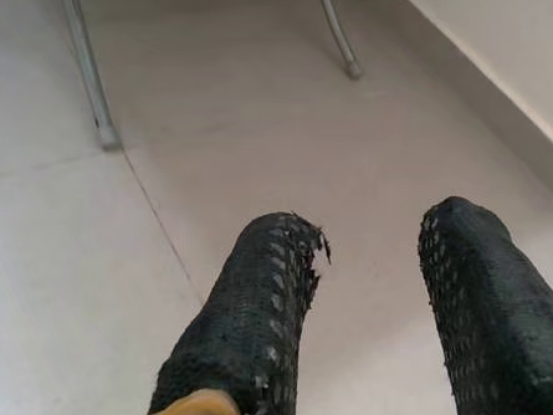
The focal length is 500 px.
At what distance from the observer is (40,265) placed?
64.7 centimetres

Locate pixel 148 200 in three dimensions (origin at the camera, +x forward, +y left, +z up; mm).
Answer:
(743, 183, 9)

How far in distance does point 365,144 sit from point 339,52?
268mm

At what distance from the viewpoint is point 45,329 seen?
603 mm

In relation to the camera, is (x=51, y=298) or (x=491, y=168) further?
(x=491, y=168)

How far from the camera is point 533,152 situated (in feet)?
3.15

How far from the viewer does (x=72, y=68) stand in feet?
2.83

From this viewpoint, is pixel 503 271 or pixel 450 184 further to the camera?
pixel 450 184

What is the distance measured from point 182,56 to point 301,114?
241mm

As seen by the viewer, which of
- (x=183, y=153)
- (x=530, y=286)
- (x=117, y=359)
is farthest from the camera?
(x=183, y=153)

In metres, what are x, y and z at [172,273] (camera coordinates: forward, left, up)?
(0.674, 0.136, -0.088)

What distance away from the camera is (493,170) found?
36.78 inches

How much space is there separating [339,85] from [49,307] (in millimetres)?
642

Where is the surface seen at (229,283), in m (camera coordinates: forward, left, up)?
(0.072, 0.007, -0.011)

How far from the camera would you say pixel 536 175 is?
3.151 ft

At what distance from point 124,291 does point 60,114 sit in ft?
1.09

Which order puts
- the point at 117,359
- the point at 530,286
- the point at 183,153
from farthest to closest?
the point at 183,153, the point at 117,359, the point at 530,286

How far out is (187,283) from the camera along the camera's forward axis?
66.8 centimetres

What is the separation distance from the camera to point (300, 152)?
2.779 ft

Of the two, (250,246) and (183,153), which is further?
(183,153)

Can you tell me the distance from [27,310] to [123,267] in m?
0.12

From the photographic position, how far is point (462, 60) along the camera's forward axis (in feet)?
3.41

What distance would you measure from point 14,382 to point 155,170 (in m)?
0.34
